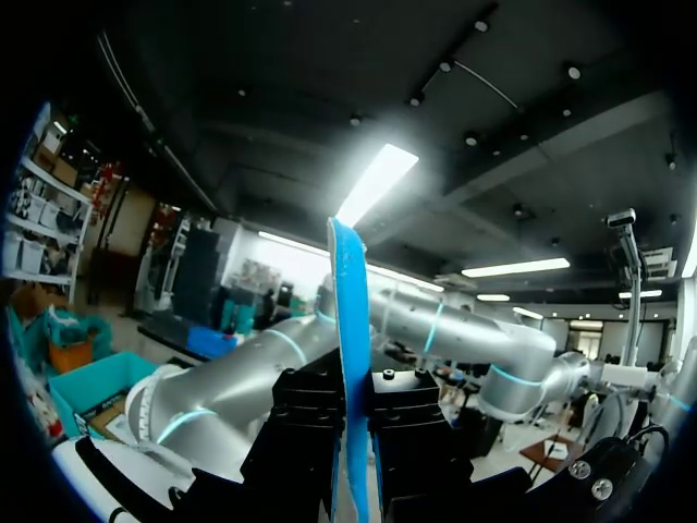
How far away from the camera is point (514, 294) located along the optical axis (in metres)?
5.14

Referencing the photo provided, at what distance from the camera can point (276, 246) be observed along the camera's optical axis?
4.91m

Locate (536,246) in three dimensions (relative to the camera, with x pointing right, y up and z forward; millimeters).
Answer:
(3085, 364, 3019)

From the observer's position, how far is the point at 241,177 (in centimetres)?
379.0

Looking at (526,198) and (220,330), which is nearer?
(220,330)

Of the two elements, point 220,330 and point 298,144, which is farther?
point 298,144

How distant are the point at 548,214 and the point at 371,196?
8.524 feet

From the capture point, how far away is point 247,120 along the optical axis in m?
2.33

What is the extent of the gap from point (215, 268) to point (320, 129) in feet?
6.38

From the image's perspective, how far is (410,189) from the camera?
299.5cm

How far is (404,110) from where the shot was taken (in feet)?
6.00

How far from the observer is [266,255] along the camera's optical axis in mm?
4844

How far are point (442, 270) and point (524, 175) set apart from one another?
3346mm

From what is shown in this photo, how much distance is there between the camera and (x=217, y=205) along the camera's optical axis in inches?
163.94

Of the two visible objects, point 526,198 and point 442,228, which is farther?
point 442,228

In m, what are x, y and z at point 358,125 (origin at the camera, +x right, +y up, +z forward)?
(0.042, 1.566, 2.193)

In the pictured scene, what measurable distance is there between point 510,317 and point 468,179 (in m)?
5.09

